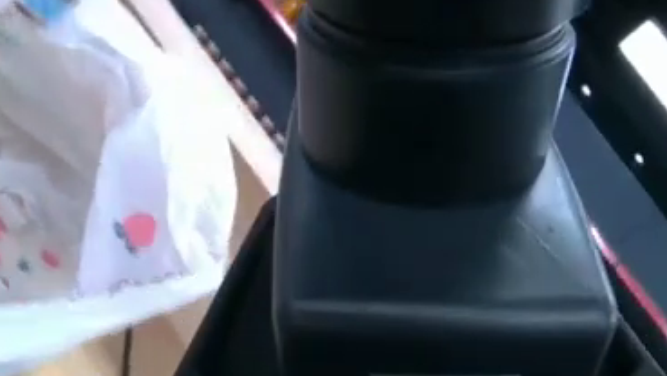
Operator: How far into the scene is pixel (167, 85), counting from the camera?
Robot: around 391 millimetres
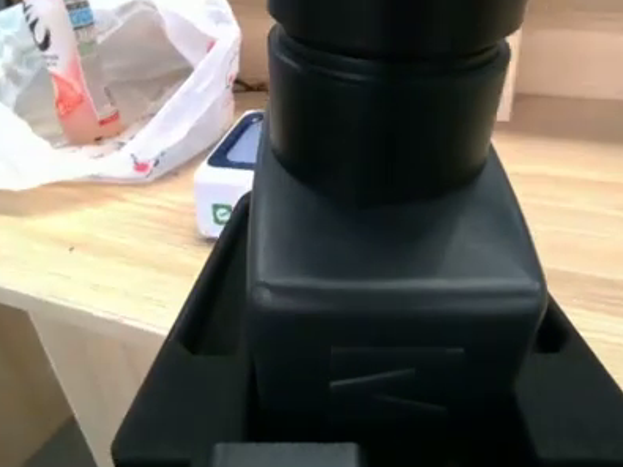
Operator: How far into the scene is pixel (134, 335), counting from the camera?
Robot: around 347 millimetres
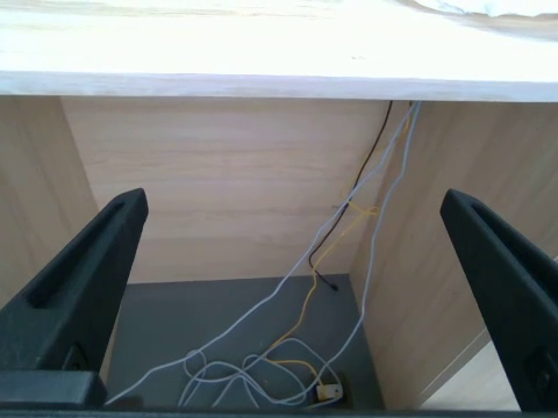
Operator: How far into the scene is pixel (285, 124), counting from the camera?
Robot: around 866 millimetres
